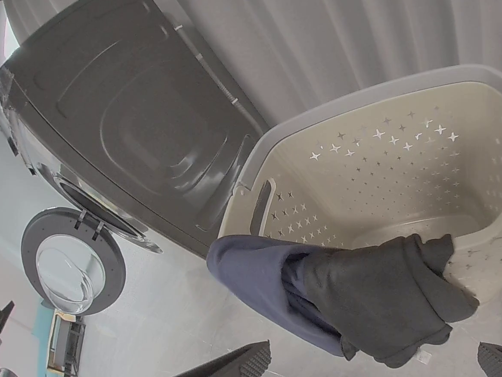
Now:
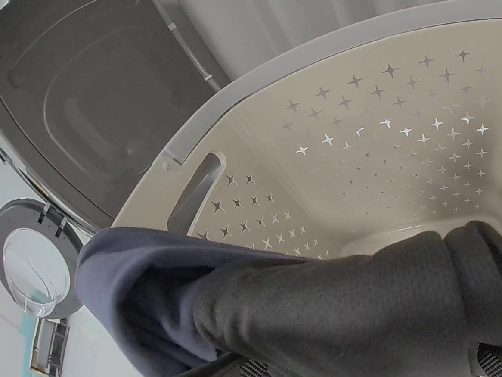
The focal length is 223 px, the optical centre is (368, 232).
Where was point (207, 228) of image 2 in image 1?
[270, 231]
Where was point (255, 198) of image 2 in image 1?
[294, 208]
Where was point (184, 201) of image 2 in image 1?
[256, 215]
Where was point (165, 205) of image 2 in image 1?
[246, 218]
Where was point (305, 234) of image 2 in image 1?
[327, 231]
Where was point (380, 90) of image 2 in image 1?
[380, 133]
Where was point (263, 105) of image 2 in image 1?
[298, 143]
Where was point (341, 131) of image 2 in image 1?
[353, 159]
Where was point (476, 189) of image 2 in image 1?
[454, 194]
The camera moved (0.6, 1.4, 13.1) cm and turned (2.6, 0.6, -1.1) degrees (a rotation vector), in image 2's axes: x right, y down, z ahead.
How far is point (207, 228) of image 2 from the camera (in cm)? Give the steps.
In image 1: (270, 231)
Lens distortion: too large to triangulate
Depth by eye: about 19.4 cm
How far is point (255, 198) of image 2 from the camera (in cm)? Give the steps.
In image 1: (294, 208)
Lens distortion: too large to triangulate
Depth by eye: about 26.3 cm
